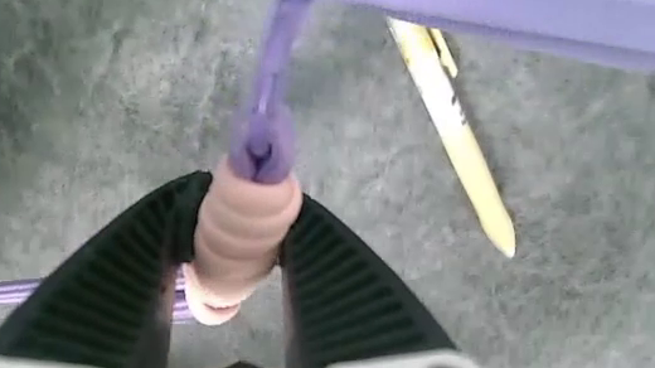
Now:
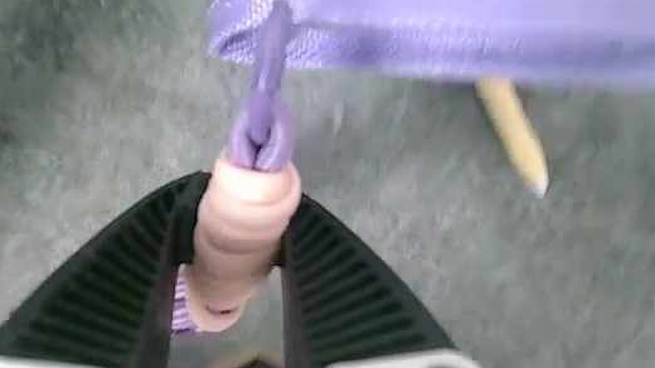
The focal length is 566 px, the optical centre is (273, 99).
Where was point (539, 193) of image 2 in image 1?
[508, 253]
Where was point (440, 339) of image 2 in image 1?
on the gripper
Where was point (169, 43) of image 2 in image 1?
[135, 123]
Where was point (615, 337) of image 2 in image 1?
[555, 351]
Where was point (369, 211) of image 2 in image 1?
hidden
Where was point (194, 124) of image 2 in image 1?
hidden
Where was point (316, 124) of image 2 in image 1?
hidden
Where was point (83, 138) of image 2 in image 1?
[56, 208]
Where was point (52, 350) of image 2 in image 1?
on the gripper
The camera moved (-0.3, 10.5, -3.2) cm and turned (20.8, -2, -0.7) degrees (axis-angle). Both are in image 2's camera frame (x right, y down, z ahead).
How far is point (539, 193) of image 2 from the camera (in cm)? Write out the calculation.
Match in image 1: (508, 253)
Lens distortion: small
Without the rotation = (508, 253) rotated by (-20.8, 2, 0.7) degrees = (577, 520)
Parallax in y = 520 − 193 = 327 px
Pixels from centre = 520 − 99 = 421 px
Depth = (focal length × move down − pixels from centre × move ahead) / parallax = (566 × 10.5 − 421 × (-3.2)) / 327 = (5943 − (-1347.2)) / 327 = 7290.2 / 327 = 22.3 cm
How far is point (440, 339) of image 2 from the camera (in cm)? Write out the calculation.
Match in image 1: it moves with the camera, so can't triangulate
Depth by eye ≈ 8.2 cm
